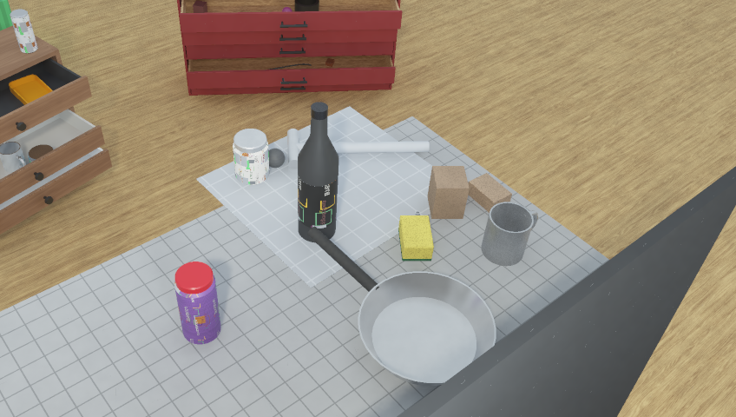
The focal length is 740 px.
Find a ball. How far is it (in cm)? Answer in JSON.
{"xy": [276, 157], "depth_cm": 158.0}
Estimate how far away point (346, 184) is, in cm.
158.5
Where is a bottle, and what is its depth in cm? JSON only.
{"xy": [318, 178], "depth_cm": 133.9}
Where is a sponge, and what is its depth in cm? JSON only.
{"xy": [416, 238], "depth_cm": 142.4}
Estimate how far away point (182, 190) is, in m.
2.688
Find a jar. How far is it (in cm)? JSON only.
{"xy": [197, 302], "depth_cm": 118.2}
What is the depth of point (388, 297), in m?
1.345
